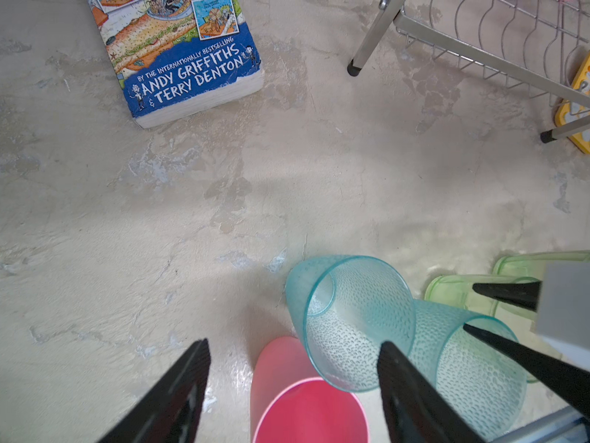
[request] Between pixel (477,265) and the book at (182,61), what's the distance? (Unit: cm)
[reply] 40.3 cm
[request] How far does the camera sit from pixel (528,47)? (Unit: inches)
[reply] 14.5 in
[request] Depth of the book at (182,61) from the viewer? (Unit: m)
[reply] 0.228 m
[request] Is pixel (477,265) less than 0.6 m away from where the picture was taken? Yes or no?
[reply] yes
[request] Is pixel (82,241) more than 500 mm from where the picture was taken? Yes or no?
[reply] no
